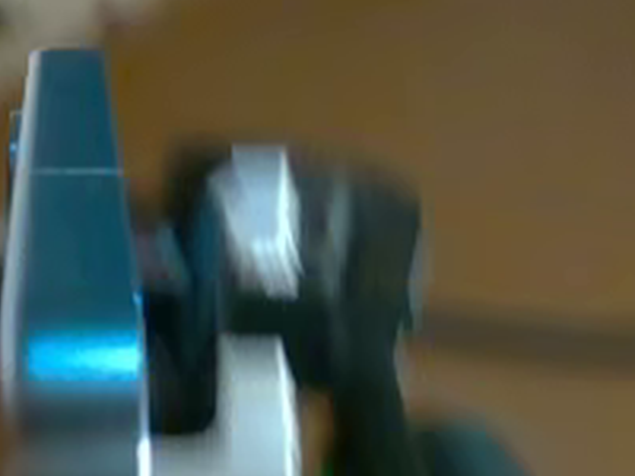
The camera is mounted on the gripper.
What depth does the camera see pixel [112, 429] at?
6.0 cm.
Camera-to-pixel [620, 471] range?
86.0 cm.
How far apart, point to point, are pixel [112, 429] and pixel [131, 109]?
92.7 cm.
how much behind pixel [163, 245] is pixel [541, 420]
69.3 cm.
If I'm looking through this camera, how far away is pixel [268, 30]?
95.9 cm.
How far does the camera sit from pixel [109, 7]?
95.6 cm.
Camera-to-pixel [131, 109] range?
96.3 cm.
